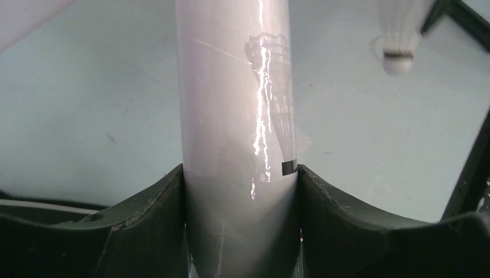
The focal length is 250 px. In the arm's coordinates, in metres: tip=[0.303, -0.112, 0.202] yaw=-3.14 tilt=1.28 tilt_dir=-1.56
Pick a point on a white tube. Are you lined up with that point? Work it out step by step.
White tube: at (238, 149)
Spot straight below the gripper: (243, 169)
Offset right in the image ~ -0.001 m
Offset up in the image ~ -0.005 m (as if seen from straight overhead; perspective puts the point's pixel above the landing spot)
Image right, in the arm's axes = (cos(yaw), sin(yaw)) = (cos(-3.14), sin(-3.14)) = (-1.000, -0.002)
Image up, in the arm's axes = (-sin(yaw), cos(yaw)) = (0.002, -1.000)
Move = offset right * image right + offset up * image up = -0.001 * (-1.000, -0.002) + (-0.005) * (0.002, -1.000) = (0.001, 0.005) m
New position = tip + move = (0.303, -0.112) + (0.001, 0.005) = (0.304, -0.107) m
Length of the move = sqrt(0.001**2 + 0.005**2) = 0.005 m
Lined up (within 0.02 m)? 0.005 < 0.02, so yes
